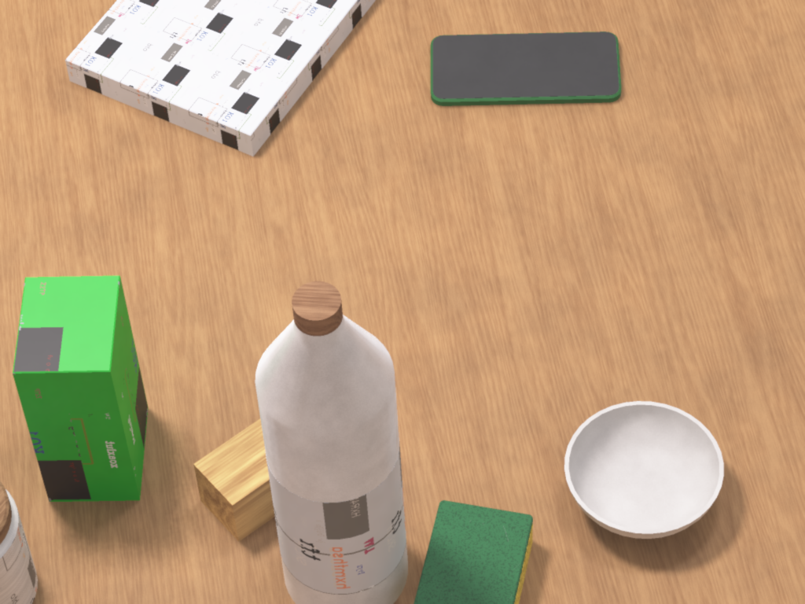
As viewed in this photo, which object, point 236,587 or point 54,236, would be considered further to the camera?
point 54,236

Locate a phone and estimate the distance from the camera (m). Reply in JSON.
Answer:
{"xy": [525, 68], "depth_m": 1.971}

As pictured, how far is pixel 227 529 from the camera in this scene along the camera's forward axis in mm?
1719

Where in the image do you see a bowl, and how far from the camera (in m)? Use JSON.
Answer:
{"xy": [644, 469], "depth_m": 1.732}

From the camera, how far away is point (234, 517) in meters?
1.687

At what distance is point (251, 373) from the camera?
1.803 meters

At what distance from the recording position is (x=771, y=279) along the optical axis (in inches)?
72.37

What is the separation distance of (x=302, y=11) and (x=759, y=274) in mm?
447

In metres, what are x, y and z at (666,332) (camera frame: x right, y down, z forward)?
(0.199, 0.023, 1.811)

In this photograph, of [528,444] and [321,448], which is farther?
[528,444]

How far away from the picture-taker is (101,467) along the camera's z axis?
1.702m

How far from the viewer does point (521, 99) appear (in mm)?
1952

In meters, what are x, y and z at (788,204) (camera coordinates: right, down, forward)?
(0.303, -0.077, 1.883)

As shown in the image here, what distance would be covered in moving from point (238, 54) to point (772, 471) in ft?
1.863

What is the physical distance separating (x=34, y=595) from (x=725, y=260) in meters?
0.584

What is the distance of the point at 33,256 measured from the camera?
74.02 inches

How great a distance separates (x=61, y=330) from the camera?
5.356ft

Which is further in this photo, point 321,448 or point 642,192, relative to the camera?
point 642,192

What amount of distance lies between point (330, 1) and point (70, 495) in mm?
507
